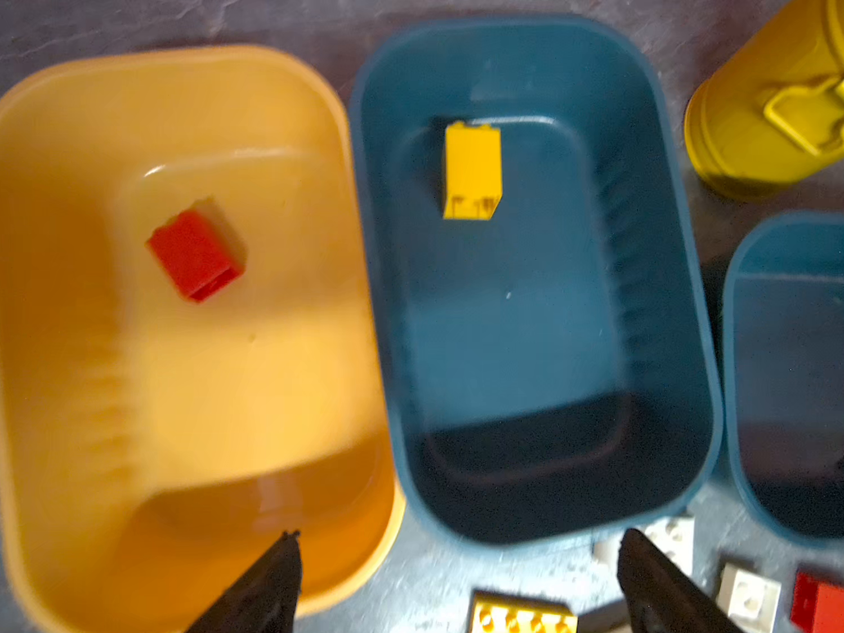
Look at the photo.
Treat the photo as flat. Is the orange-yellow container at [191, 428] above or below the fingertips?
The orange-yellow container at [191, 428] appears above the fingertips in the photo.

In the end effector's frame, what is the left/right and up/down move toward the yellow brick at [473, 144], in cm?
The sideways and vertical offset from the gripper's axis to the yellow brick at [473, 144] is 1.1 cm to the right and 8.1 cm up.

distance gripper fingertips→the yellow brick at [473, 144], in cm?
I estimate 19.9 cm.

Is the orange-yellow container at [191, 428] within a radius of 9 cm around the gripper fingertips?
no

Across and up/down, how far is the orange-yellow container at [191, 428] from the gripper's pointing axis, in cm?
The gripper should go 15.5 cm to the left and 5.8 cm down.

